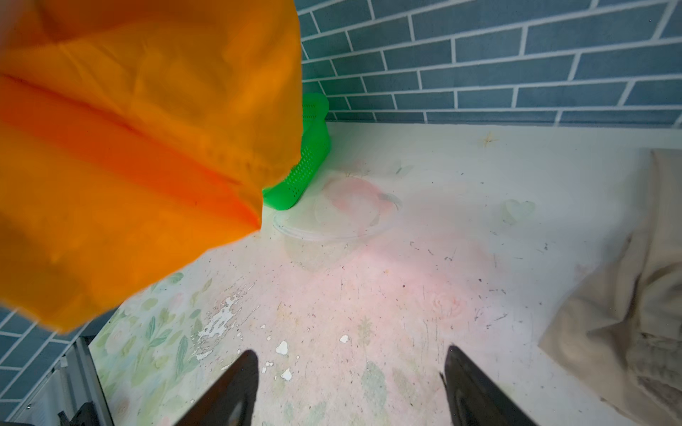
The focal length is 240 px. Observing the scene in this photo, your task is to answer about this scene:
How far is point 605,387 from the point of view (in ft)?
0.713

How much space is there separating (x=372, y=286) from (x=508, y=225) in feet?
0.659

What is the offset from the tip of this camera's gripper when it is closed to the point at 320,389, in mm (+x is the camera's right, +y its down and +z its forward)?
(-32, 152, 216)

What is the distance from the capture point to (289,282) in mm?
417

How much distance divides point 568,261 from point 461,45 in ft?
1.052

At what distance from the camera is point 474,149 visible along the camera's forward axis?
0.407 meters

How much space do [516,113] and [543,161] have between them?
0.108 meters

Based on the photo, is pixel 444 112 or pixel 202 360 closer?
pixel 202 360

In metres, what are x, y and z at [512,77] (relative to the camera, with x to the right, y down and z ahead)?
(0.255, -0.208, 0.370)

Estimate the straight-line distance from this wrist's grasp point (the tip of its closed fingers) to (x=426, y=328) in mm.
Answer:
238

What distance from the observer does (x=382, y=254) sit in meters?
0.374

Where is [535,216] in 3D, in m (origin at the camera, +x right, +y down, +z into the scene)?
(0.249, -0.007, 0.316)

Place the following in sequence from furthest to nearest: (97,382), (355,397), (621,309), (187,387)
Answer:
1. (97,382)
2. (187,387)
3. (355,397)
4. (621,309)

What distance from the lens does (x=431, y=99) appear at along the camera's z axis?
1.532ft

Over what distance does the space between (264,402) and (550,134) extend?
1.823 feet

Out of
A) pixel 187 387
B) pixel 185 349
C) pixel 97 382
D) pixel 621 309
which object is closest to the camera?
pixel 621 309

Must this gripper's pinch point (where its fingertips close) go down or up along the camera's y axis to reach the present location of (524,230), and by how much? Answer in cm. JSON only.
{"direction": "up", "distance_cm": 4.0}

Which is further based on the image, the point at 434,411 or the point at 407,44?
the point at 407,44

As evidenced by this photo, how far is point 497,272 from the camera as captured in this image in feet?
0.983

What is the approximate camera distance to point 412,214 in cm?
39.0

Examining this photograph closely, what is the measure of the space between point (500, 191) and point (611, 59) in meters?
0.191

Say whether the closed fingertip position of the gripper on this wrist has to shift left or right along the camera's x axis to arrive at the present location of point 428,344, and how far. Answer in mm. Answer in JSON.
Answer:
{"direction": "right", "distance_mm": 99}

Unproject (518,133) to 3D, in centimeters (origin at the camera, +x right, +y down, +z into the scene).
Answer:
(27.8, -13.4, 38.8)

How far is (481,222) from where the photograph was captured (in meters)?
0.339

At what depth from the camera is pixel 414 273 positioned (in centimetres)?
33.9

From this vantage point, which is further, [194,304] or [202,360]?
[194,304]

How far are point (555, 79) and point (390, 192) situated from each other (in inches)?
10.90
